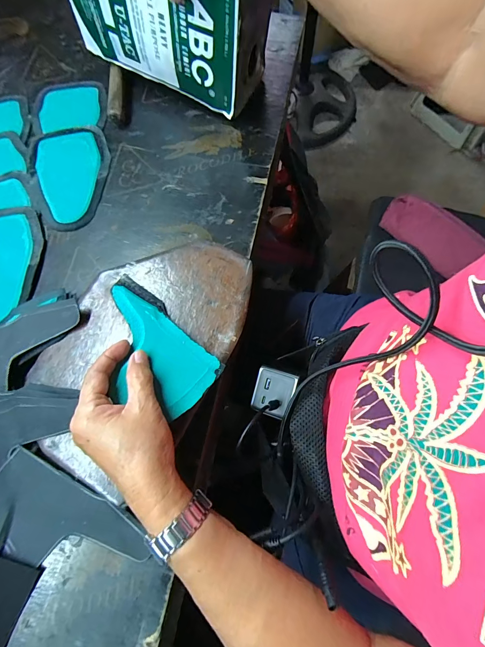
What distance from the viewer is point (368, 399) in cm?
22.8

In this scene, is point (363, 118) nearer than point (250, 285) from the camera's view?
No

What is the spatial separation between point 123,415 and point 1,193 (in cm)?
36.4

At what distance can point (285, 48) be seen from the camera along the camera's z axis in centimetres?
49.9

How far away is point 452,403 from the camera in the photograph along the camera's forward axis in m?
0.18

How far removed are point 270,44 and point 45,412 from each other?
1.984 feet

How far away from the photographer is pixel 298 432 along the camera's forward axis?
0.954 ft

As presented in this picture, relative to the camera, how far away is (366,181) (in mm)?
1351

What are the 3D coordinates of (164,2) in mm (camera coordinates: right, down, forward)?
(-84, -348, 358)

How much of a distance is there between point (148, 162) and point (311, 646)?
52.3cm

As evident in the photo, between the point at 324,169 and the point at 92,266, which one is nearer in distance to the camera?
the point at 92,266

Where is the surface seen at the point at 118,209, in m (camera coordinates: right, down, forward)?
(-0.158, -0.144, 0.409)

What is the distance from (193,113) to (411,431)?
1.606 feet

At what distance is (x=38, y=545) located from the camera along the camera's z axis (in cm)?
27.9

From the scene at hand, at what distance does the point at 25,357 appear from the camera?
324 mm

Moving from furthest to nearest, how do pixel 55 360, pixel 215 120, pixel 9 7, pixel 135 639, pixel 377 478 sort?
pixel 9 7, pixel 215 120, pixel 55 360, pixel 135 639, pixel 377 478

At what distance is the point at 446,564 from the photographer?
0.488 feet

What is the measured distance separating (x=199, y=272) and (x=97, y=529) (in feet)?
0.89

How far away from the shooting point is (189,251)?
0.36m

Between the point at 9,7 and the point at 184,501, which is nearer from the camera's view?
the point at 184,501

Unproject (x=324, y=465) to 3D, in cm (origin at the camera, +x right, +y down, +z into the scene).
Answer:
(7.6, 13.3, 28.4)

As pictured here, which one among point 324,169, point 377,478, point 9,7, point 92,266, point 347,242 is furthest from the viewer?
point 324,169

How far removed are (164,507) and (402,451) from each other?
0.17 m
